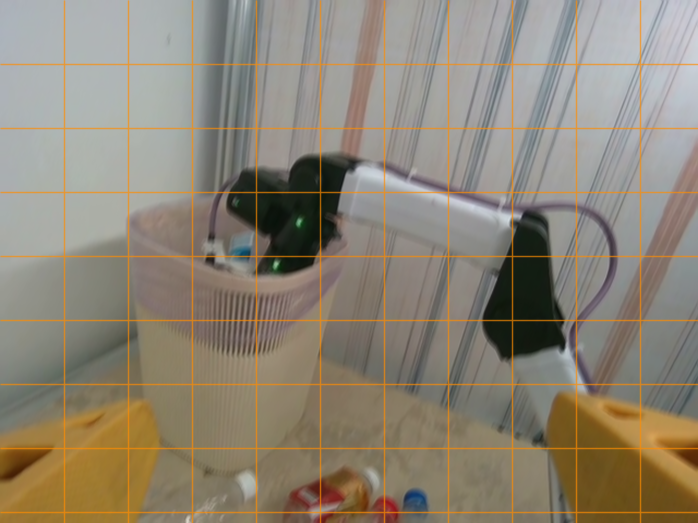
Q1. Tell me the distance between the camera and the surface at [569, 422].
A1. 0.083 meters.

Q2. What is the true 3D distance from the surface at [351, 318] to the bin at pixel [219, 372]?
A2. 0.414 meters.

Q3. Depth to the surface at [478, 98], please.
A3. 0.683 meters.

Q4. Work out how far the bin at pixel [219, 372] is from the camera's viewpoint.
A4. 0.492 meters.

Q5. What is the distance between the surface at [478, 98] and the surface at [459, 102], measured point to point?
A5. 0.030 meters.

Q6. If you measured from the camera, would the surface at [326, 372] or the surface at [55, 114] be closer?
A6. The surface at [55, 114].

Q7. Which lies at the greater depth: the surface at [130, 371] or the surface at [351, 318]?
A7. The surface at [351, 318].

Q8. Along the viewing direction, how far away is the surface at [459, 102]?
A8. 0.695 meters.

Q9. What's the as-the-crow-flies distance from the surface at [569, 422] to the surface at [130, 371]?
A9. 0.761 meters.

